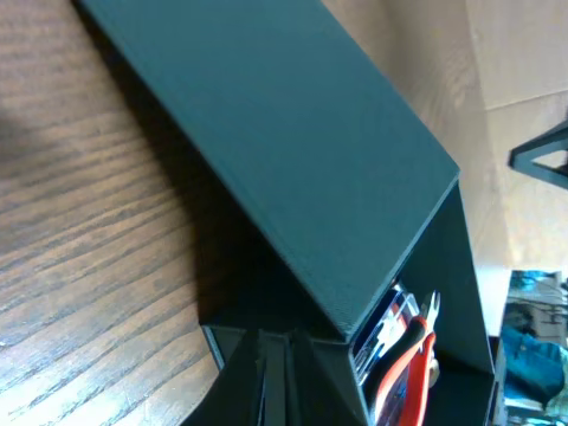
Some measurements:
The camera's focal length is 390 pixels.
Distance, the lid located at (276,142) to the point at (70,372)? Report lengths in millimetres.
about 122mm
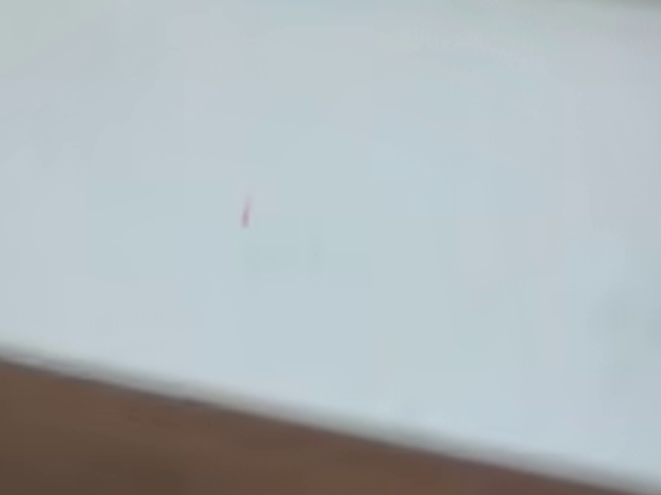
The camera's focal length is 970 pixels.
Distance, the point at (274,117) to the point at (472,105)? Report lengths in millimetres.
about 140mm
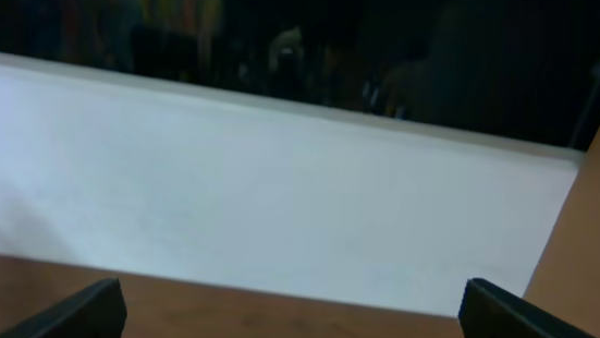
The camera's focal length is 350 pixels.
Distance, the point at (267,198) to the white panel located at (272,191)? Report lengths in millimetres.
about 18mm
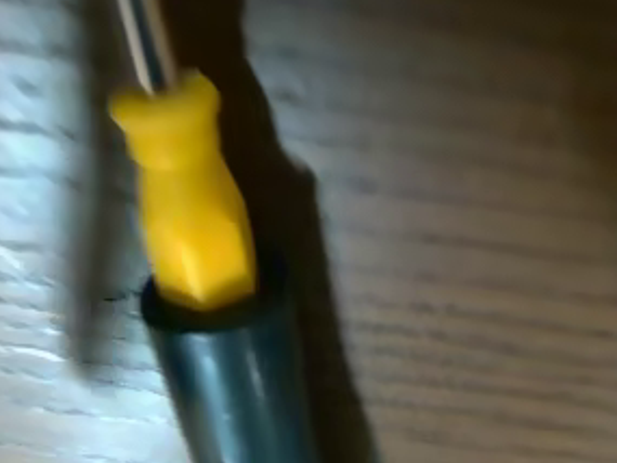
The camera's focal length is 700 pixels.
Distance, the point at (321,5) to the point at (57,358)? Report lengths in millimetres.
about 65mm
